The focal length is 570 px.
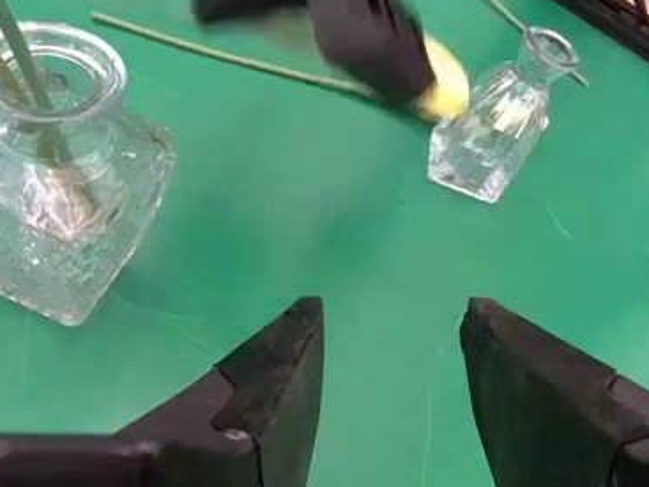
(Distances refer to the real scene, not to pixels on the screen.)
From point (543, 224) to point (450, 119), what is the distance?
0.099 metres

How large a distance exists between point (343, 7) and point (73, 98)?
0.087 meters

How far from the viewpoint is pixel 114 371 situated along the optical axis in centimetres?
24.9

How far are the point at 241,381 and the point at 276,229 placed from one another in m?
0.251

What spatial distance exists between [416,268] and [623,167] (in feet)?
0.830

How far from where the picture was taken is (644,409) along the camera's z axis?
0.208 ft

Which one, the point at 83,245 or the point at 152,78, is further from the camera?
the point at 152,78

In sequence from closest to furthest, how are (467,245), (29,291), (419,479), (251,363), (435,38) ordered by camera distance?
1. (251,363)
2. (29,291)
3. (419,479)
4. (467,245)
5. (435,38)

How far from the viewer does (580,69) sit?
0.548 metres

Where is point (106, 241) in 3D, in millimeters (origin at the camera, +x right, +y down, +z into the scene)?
(-74, -1, 194)

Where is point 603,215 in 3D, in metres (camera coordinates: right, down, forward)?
(0.212, -0.022, 0.432)

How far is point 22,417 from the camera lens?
0.747 feet

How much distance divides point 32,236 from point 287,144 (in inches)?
7.90

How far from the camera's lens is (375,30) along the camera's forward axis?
0.173 metres

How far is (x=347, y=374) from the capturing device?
0.286 meters

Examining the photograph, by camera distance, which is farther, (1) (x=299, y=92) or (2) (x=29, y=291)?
(1) (x=299, y=92)

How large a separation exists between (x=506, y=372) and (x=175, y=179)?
0.868ft

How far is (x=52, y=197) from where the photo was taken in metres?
0.178

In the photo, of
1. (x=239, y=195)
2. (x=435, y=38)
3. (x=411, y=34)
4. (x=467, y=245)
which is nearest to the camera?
(x=411, y=34)

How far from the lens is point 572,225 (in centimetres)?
41.2

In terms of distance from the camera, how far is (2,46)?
16.2cm

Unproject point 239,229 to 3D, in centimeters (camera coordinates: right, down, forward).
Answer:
(-4.6, -0.8, 31.2)

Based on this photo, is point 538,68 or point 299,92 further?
point 299,92
